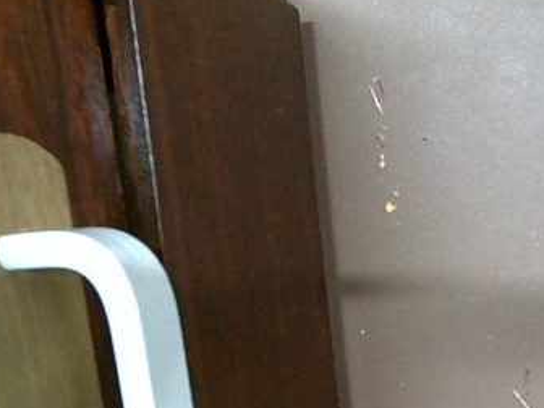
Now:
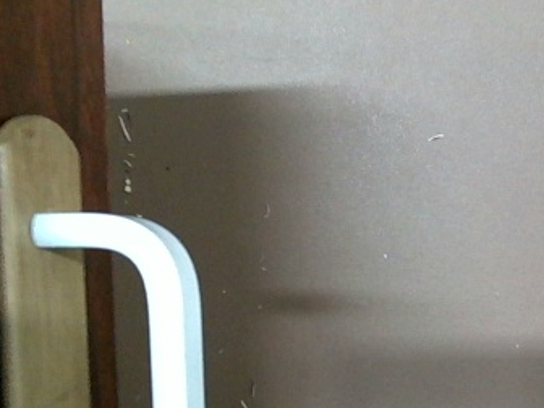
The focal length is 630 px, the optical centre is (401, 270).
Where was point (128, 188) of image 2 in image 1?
[382, 163]
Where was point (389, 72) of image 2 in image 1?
out of view
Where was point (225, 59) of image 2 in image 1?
[485, 8]
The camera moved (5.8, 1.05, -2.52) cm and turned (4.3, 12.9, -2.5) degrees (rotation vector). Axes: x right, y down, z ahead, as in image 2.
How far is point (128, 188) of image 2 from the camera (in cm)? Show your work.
Same point in image 1: (382, 163)
Lens distortion: small
Corrected for the turn = (382, 163) rotated by (-4.3, -12.9, 2.5) degrees = (241, 205)
Parallax in x = 241 - 128 = 113 px
Pixels from centre = 241 - 401 = -160 px
Depth = (focal length · move right - pixels from centre · move ahead) / parallax = (630 · 5.8 - (-160) · (-2.52)) / 113 = (3654 - 403.2) / 113 = 3250.8 / 113 = 28.8 cm
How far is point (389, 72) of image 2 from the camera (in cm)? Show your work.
Same point in image 1: out of view, so can't triangulate
Depth by eye ≈ 26.8 cm
